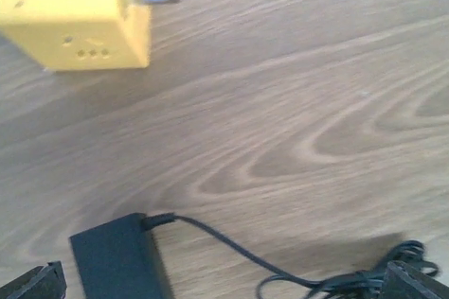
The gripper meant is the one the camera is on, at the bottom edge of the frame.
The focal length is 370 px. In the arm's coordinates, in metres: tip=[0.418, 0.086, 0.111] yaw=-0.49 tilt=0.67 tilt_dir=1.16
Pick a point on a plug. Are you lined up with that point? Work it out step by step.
Plug: at (118, 261)
Going straight down, the gripper lands at: (233, 263)
Offset right in the image: about -0.051 m
Offset up in the image: about 0.002 m
Image right, in the arm's axes = (cos(yaw), sin(yaw)) = (cos(-0.49), sin(-0.49)) = (0.882, -0.471)
Image up, in the arm's axes = (-sin(yaw), cos(yaw)) = (0.471, 0.882)
Move = offset right * image right + offset up * image up = -0.051 * (0.882, -0.471) + 0.002 * (0.471, 0.882) = (-0.044, 0.026) m
Goal = tip + move = (0.418, 0.086) + (-0.044, 0.026) = (0.374, 0.112) m
Distance to move = sqrt((-0.044)^2 + 0.026^2) = 0.051 m
Lined up (within 0.02 m)? 0.051 >= 0.02, so no
